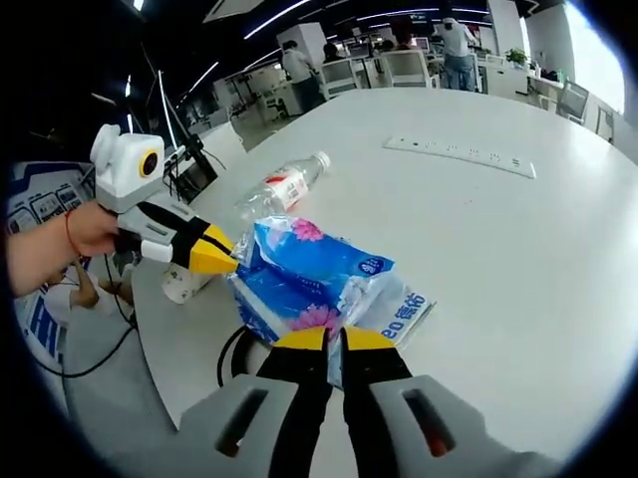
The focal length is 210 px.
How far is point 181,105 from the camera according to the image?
11.482 ft

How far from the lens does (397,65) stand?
161.1cm

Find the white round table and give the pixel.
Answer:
(518, 258)

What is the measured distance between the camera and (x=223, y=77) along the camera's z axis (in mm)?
3728

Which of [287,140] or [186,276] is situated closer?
[186,276]

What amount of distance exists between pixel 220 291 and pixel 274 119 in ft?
15.252

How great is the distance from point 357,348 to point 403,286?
0.106 metres

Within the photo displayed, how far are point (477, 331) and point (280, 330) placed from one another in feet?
0.529

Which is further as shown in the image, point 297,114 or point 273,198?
point 297,114

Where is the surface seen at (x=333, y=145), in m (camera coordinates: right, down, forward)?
(0.008, -0.189, 0.436)

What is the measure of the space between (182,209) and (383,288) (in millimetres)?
218

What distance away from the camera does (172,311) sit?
0.810ft

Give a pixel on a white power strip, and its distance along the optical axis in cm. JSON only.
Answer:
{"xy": [460, 154], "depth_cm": 29.3}

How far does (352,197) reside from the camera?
294 mm

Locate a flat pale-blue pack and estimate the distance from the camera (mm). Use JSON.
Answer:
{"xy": [404, 308], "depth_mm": 153}

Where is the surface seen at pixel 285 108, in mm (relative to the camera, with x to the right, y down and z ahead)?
(-915, -2559, 3738)

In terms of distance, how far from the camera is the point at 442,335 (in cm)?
14.3

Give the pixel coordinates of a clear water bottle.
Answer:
[279, 189]

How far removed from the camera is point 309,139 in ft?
1.670

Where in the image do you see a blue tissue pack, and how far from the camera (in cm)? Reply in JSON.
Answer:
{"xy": [299, 274], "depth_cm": 15.9}

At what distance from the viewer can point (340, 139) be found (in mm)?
452

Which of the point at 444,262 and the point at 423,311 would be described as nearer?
the point at 423,311
